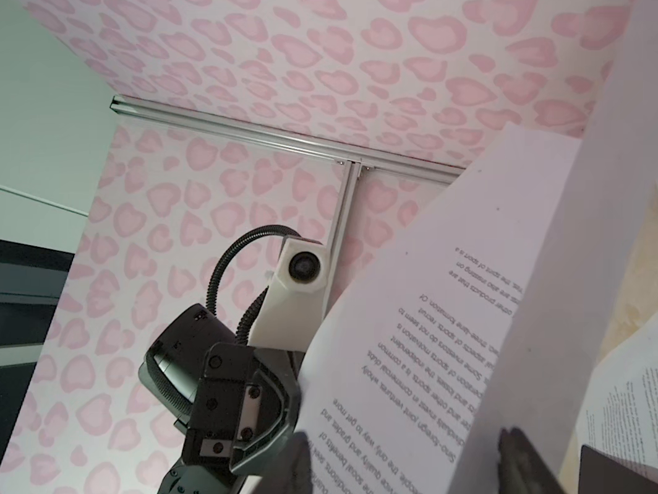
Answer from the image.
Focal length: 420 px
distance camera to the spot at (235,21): 23.3in
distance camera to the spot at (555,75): 18.3in
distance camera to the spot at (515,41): 17.2in
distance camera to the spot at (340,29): 20.9in
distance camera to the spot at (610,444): 14.2in
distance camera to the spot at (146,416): 36.2in
